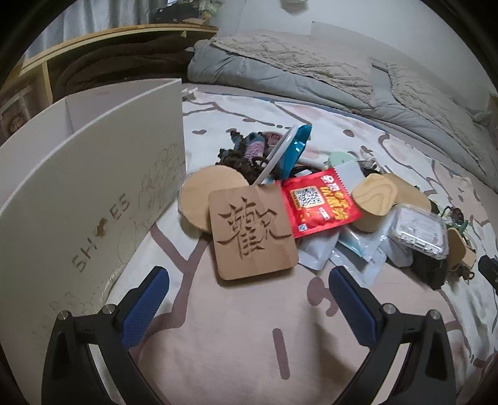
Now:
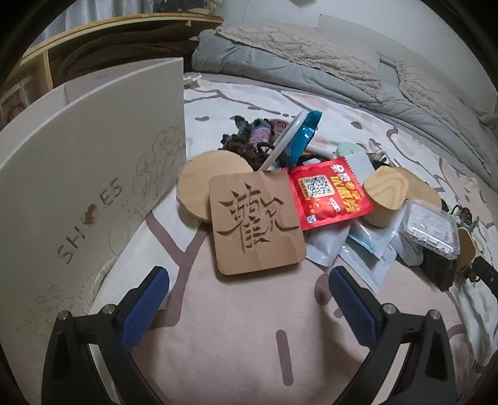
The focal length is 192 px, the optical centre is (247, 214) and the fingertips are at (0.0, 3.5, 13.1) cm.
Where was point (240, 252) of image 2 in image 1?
[238, 259]
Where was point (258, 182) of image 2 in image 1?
[253, 195]
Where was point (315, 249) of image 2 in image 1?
[307, 254]
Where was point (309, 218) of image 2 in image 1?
[300, 227]
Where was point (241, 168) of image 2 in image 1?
[237, 182]
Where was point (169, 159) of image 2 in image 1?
[170, 175]
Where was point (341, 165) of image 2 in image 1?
[331, 176]
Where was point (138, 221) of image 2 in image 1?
[144, 232]
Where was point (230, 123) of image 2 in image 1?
[226, 136]
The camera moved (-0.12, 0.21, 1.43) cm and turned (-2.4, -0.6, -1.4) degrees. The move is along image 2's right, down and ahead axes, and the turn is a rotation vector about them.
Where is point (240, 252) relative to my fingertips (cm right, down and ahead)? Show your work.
Match in image 1: (238, 259)
Lens distortion: small
With the camera's turn undone = (238, 259) rotated by (2.4, 0.6, 1.4) degrees = (239, 250)
Parallax in y = 250 − 252 = -2 px, too small to triangulate
Estimated depth ≈ 12.8 cm
Right of the camera = (x − centre x) × depth ÷ focal length = (240 − 247) × 12.8 ÷ 192 = -0.5 cm
Down from the camera = (y − centre y) × depth ÷ focal length = (252 − 214) × 12.8 ÷ 192 = 2.5 cm
Offset = (right, down, depth) − fingertips = (-0.5, 2.5, 12.8) − (0.0, 3.5, 13.1) = (-0.5, -1.0, -0.3) cm
Would closing now pinch that exact spot? yes
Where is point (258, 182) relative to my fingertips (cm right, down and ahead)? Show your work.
Match in image 1: (253, 195)
Lens distortion: small
With the camera's turn undone = (253, 195) rotated by (2.4, 0.6, 1.4) degrees = (256, 187)
Parallax in y = 187 − 182 = 5 px, too small to triangulate
Estimated depth ≈ 14.5 cm
Right of the camera = (x − centre x) × depth ÷ focal length = (258 − 247) × 14.5 ÷ 192 = 0.8 cm
Down from the camera = (y − centre y) × depth ÷ focal length = (182 − 214) × 14.5 ÷ 192 = -2.4 cm
Offset = (right, down, depth) − fingertips = (0.8, -2.4, 14.5) − (0.0, 3.5, 13.1) = (0.8, -5.9, 1.4) cm
Would closing now pinch that exact spot? no
